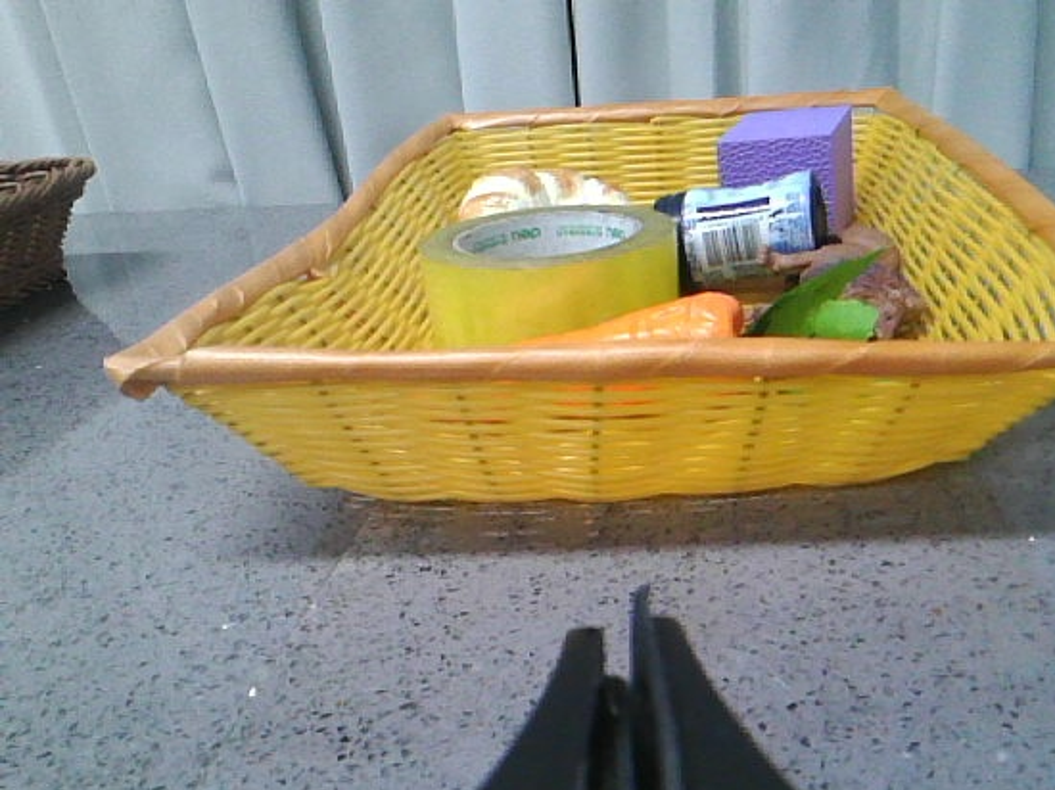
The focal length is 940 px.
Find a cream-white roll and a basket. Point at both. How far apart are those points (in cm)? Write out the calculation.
Cream-white roll: at (538, 190), depth ≈ 50.4 cm
Basket: at (633, 411), depth ≈ 26.3 cm
Offset across the image ≈ 13.2 cm
Depth offset = 50.4 - 26.3 = 24.1 cm
Total distance = √(offset across the image² + depth offset²) = √(13.2² + 24.1²) = 27.5 cm
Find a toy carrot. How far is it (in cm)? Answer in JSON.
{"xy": [641, 319], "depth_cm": 33.0}
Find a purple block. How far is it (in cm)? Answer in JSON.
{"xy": [787, 146], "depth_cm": 48.0}
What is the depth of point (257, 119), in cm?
74.3
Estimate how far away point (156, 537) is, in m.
0.314
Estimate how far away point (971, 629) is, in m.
0.244
